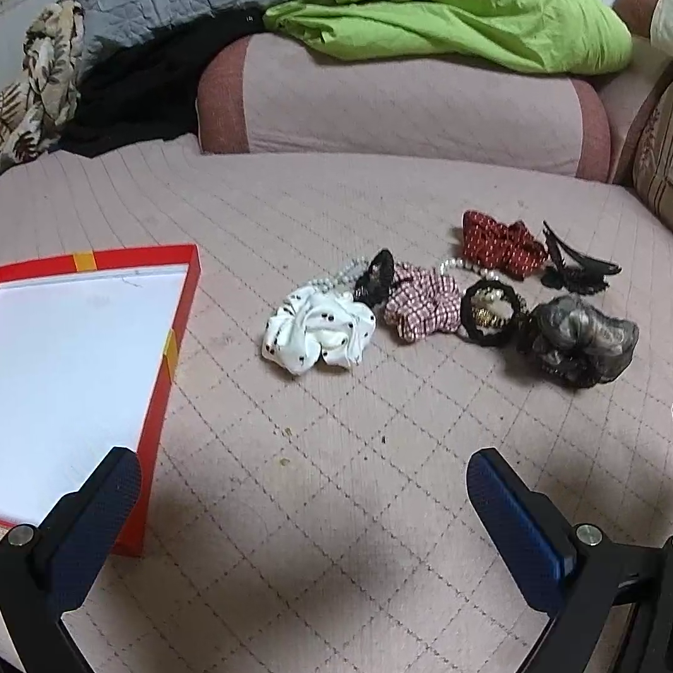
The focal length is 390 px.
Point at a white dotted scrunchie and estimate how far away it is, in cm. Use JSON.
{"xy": [317, 337], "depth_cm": 24.7}
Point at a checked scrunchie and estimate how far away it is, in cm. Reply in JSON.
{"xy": [418, 309], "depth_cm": 27.5}
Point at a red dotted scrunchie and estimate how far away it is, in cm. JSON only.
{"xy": [497, 245], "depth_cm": 33.9}
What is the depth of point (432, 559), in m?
0.177
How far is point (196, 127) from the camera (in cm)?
66.2
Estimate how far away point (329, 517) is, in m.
0.198
